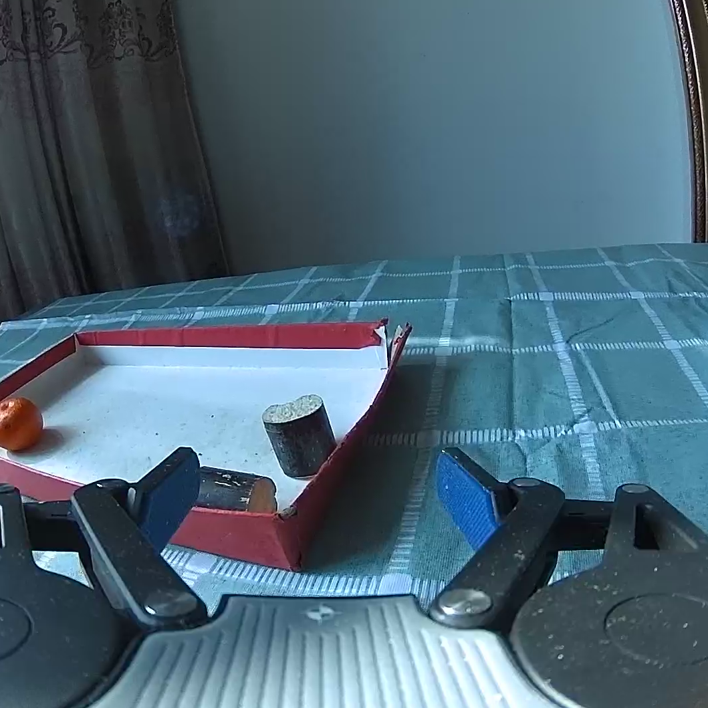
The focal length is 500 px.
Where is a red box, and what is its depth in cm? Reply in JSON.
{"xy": [99, 387], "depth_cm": 40.6}
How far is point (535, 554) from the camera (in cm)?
6.6
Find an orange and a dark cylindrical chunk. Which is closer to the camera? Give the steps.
Orange: pixel (14, 426), depth ≈ 31.3 cm
Dark cylindrical chunk: pixel (299, 429), depth ≈ 25.2 cm
Comparison: 25.2 < 31.3
Answer: dark cylindrical chunk
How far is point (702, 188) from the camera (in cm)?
65.7
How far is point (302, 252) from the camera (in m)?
1.321
